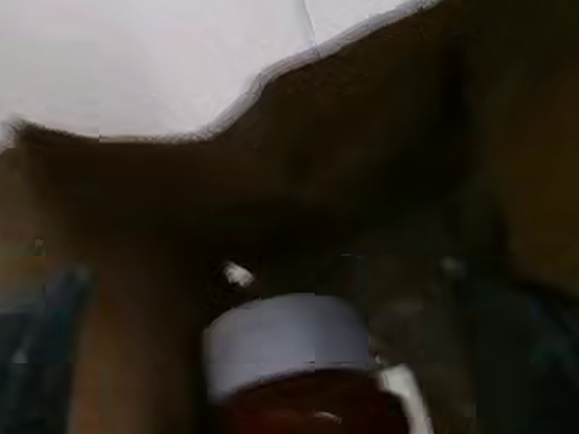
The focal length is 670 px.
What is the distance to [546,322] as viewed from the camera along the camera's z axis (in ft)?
0.249

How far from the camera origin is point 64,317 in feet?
0.253

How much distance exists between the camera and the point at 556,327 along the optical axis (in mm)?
75

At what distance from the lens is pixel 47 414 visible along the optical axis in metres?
0.071

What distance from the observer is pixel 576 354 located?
0.237 feet

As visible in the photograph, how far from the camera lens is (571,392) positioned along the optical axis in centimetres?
7.1
